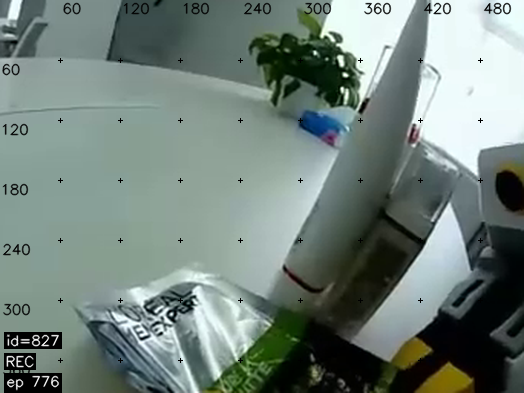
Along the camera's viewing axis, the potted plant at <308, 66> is 36.6 in out.
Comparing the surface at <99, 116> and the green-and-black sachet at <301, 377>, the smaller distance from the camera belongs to the green-and-black sachet at <301, 377>.
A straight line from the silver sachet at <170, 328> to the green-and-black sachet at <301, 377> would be 2.7 in long.
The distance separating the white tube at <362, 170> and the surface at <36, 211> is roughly 7.6 in.
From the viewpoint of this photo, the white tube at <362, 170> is 5.5 in away.
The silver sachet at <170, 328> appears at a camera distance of 5.2 in.
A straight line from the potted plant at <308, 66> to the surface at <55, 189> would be 34.5 in long.
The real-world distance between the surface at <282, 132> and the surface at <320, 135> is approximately 7.1 in.
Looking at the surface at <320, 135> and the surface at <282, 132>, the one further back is the surface at <320, 135>.
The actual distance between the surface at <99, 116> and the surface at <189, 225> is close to 10.1 in.
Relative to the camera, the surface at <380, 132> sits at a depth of 5.2 in.
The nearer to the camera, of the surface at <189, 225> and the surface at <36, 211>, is the surface at <36, 211>.
